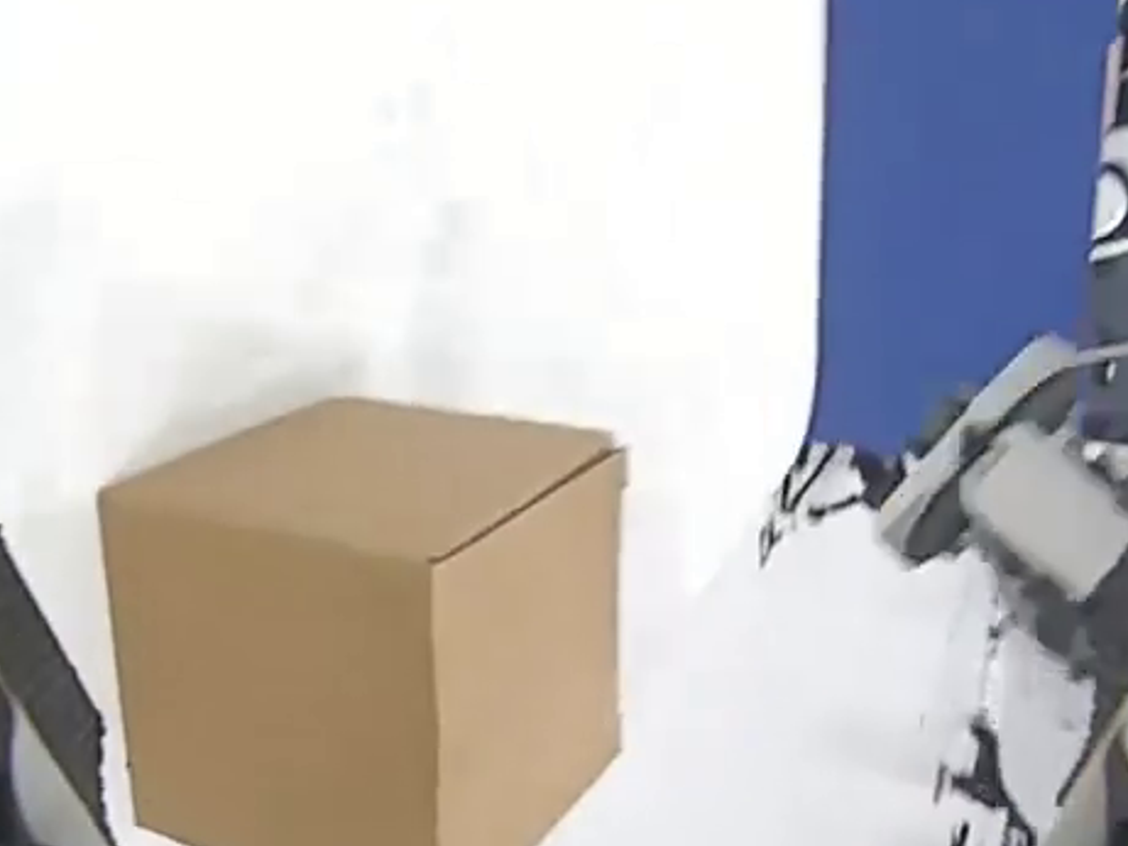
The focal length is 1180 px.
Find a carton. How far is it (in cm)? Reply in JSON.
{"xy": [365, 654], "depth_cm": 21.5}
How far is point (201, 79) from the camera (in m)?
0.248
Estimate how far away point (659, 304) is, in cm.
49.3
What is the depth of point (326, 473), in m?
0.248
